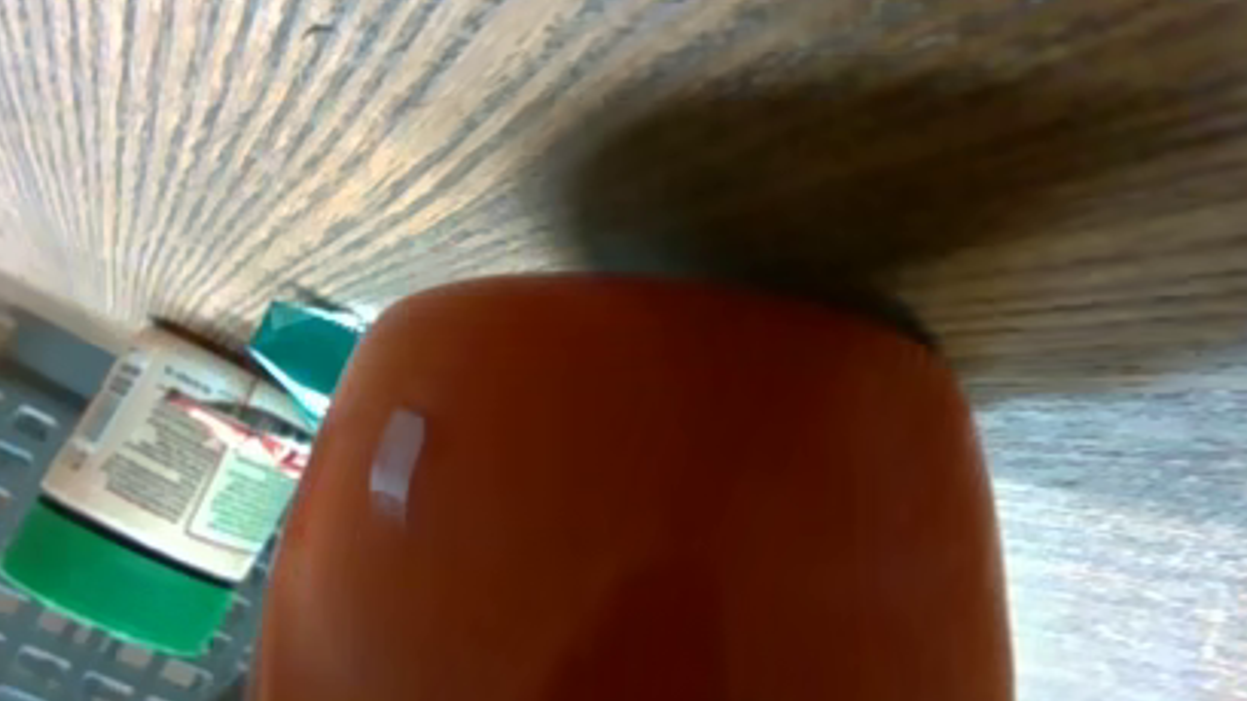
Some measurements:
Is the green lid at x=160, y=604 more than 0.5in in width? Yes
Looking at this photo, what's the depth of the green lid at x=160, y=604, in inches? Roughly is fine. It's 11in away.
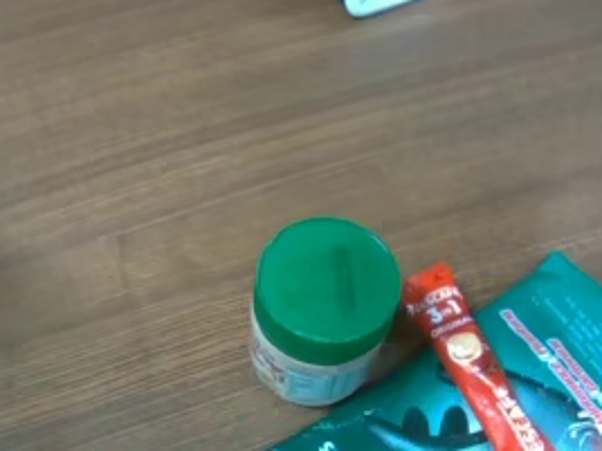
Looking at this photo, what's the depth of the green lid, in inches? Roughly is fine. It's 13in away.
